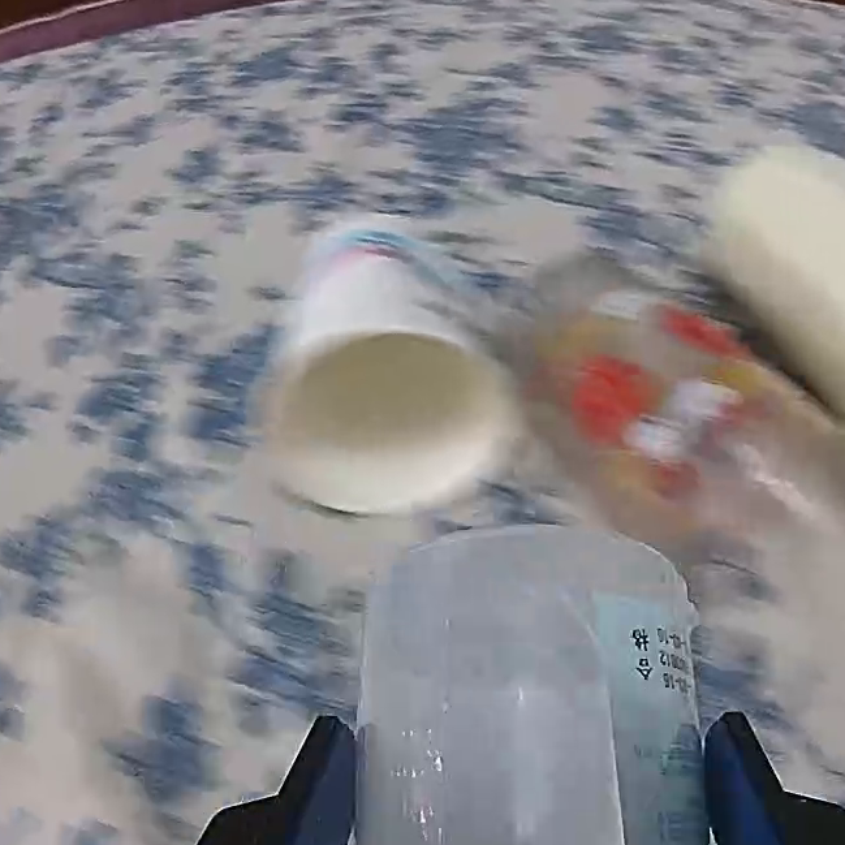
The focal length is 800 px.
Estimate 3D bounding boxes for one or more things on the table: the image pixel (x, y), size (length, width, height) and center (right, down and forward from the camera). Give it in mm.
- white paper cup: [387, 396], [75, 70, 64], [-7, -19, 249] mm

